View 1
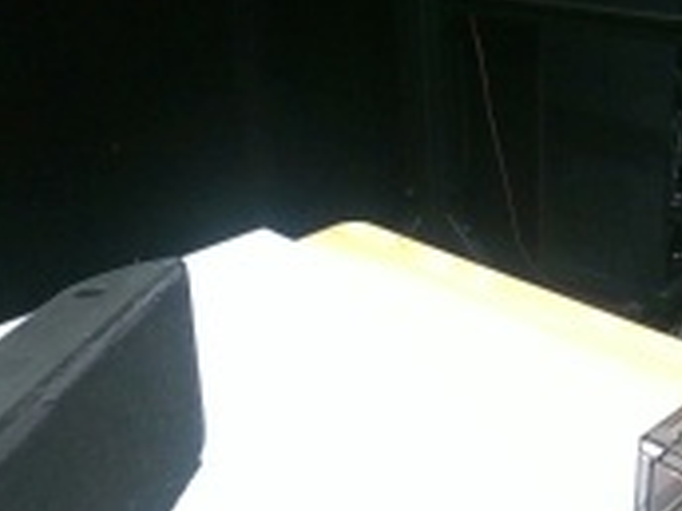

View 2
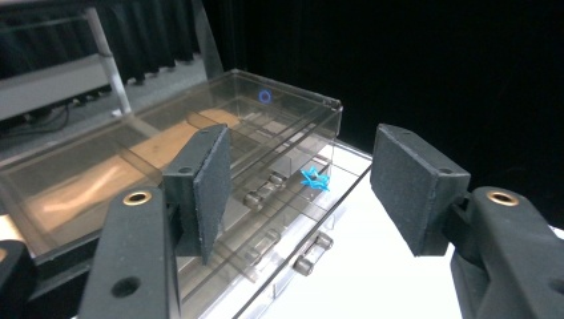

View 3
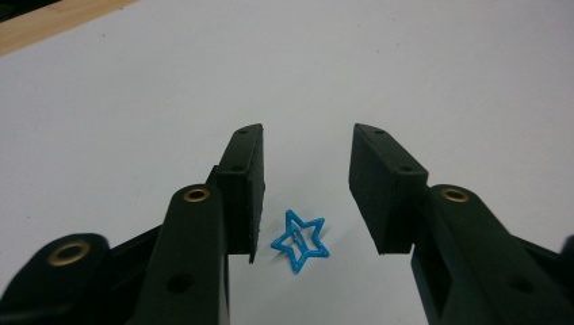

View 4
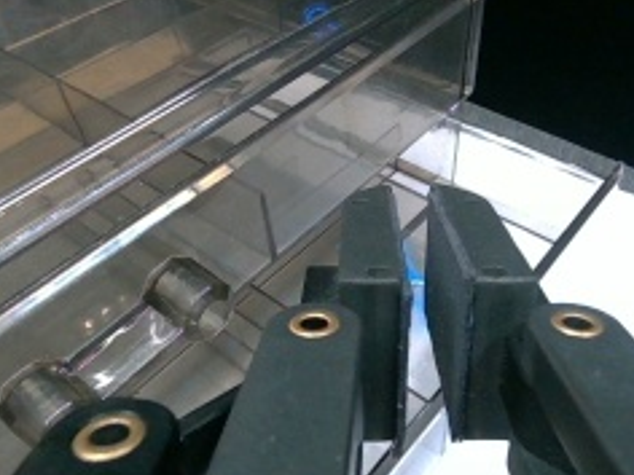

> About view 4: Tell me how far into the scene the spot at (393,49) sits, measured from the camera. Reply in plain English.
Measured from the camera, the spot at (393,49) is 0.13 metres away.
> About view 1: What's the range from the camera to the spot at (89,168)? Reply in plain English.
Seen from the camera, the spot at (89,168) lies at a depth of 1.31 metres.
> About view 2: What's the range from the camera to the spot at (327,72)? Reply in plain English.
Looking through the camera, the spot at (327,72) is about 1.15 metres away.
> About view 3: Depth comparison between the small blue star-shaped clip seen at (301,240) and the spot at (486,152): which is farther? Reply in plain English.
Between the spot at (486,152) and the small blue star-shaped clip seen at (301,240), the one that lies farther from the camera is the spot at (486,152).
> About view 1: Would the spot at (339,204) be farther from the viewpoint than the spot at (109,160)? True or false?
True.
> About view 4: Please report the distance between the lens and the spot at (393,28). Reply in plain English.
The depth of the spot at (393,28) is 0.13 metres.
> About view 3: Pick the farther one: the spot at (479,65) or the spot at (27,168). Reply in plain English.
In terms of distance to the camera, between the spot at (479,65) and the spot at (27,168) the larger belongs to the spot at (479,65).
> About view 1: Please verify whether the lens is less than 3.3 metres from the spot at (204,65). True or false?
True.
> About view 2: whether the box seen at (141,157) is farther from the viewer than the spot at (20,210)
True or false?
True.
